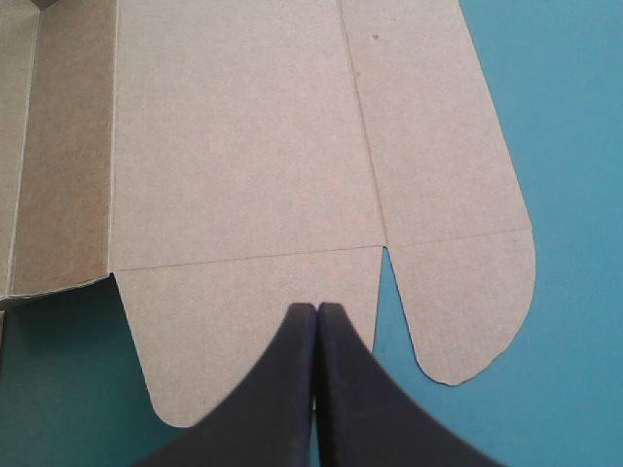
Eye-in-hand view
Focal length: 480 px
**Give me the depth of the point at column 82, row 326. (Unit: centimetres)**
31.8 cm

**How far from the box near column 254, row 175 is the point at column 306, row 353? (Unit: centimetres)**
26.6 cm

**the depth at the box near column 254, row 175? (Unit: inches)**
13.8 in

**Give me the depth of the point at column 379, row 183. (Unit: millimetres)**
352 mm

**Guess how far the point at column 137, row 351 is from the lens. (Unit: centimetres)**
28.7 cm

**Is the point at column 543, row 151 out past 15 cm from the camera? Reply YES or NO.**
YES

